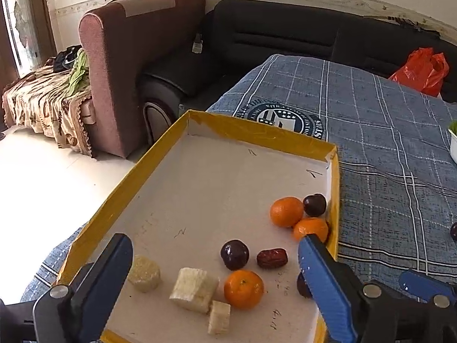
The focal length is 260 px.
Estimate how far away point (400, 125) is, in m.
0.463
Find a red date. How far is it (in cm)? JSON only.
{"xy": [272, 258], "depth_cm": 23.7}
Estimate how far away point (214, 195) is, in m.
0.317
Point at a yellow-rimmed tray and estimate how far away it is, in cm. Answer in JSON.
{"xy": [132, 178], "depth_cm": 29.0}
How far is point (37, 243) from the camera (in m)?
1.103
